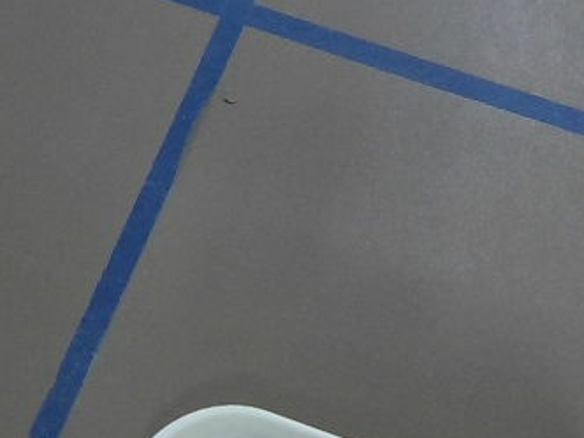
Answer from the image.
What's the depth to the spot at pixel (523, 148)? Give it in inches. around 12in
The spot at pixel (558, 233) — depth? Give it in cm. around 30cm
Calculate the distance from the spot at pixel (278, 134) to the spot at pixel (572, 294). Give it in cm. around 12cm
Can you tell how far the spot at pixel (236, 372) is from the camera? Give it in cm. around 28cm
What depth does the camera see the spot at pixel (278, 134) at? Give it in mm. around 312mm
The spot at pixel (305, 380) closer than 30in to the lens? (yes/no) yes
